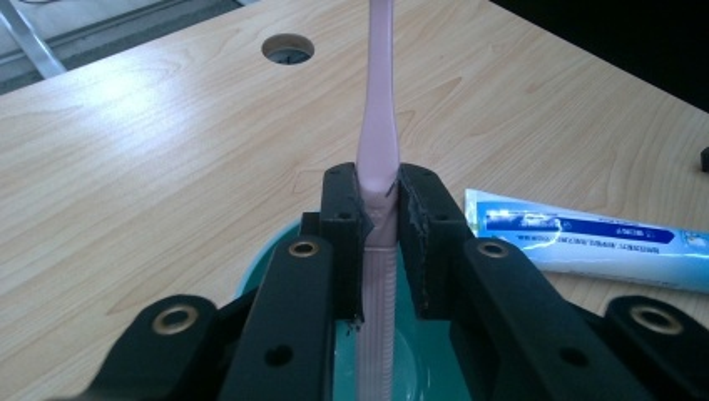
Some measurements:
Between the teal cup near (418, 351) and the pink toothbrush near (377, 142), the greater distance from the camera belongs to the teal cup.
The surface at (524, 89) has a depth from the camera of 341 mm.
Weighing the surface at (525, 55) against the surface at (671, 296) for camera distance, the nearer is the surface at (671, 296).
In this photo, of the surface at (194, 228) and the surface at (427, 59), the one closer to the camera is the surface at (194, 228).
